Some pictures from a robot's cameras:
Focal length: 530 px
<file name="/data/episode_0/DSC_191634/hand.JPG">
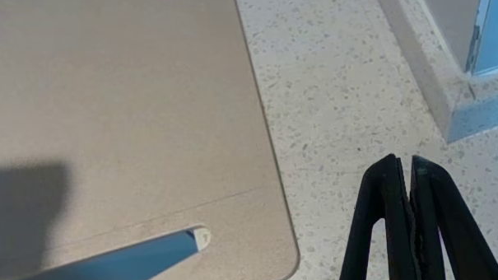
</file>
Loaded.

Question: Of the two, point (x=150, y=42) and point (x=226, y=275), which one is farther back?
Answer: point (x=150, y=42)

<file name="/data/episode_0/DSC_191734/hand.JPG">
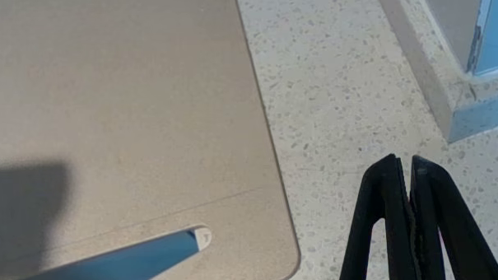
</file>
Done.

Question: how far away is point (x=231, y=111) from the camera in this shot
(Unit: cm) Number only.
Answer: 37.2

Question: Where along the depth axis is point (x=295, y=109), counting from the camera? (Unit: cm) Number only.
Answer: 36.5

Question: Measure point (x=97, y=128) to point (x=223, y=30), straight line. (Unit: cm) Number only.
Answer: 11.3

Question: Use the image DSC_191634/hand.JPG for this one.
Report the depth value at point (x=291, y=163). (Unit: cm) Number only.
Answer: 34.5

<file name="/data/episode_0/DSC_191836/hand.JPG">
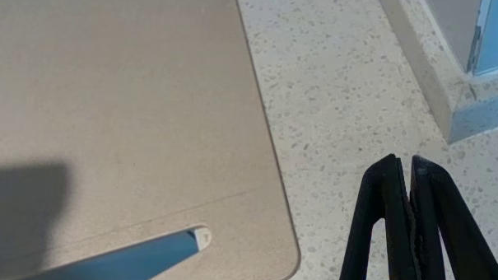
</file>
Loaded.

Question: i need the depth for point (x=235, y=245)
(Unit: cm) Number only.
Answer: 32.2

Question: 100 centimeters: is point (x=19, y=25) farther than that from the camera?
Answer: no

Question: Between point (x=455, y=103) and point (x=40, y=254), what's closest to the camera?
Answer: point (x=455, y=103)

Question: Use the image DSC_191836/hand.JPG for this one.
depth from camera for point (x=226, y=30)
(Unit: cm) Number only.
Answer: 41.0

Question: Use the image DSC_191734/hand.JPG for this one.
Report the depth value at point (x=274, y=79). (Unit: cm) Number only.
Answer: 38.2

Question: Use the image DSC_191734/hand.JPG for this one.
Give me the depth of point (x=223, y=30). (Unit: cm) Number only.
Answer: 40.9

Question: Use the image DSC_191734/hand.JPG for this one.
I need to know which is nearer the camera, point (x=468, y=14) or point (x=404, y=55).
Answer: point (x=468, y=14)

